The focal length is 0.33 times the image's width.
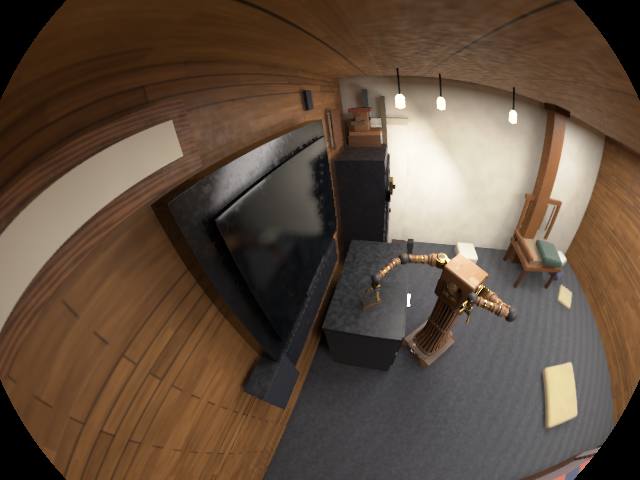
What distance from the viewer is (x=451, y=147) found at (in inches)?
95.50

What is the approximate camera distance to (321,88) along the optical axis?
1.812 metres

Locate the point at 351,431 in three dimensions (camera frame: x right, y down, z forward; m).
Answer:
(0.320, 1.947, 1.496)

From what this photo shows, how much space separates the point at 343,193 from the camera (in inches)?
90.11

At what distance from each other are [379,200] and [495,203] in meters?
2.317

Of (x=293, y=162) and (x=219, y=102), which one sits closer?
(x=219, y=102)

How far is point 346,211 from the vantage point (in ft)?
7.954

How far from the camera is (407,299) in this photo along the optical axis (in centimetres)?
197.1

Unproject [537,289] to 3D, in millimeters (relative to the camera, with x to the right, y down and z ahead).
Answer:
(3695, 841, 2124)

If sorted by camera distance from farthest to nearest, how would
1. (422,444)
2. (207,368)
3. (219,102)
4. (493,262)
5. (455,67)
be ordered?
(493,262), (422,444), (455,67), (207,368), (219,102)

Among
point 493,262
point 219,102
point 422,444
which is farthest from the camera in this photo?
point 493,262

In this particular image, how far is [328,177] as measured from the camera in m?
1.557

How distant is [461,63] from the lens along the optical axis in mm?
896

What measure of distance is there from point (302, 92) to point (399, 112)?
5.457 feet

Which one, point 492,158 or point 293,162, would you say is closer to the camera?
point 293,162

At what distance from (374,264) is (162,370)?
1956 mm

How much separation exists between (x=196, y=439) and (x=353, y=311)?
1.497 m

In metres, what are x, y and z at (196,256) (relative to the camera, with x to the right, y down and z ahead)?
(-0.374, 0.050, 0.561)

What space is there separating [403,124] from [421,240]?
2101 millimetres

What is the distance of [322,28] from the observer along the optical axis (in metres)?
0.514

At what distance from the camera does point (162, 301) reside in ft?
1.937

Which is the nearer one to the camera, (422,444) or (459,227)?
(422,444)

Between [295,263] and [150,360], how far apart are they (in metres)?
0.862
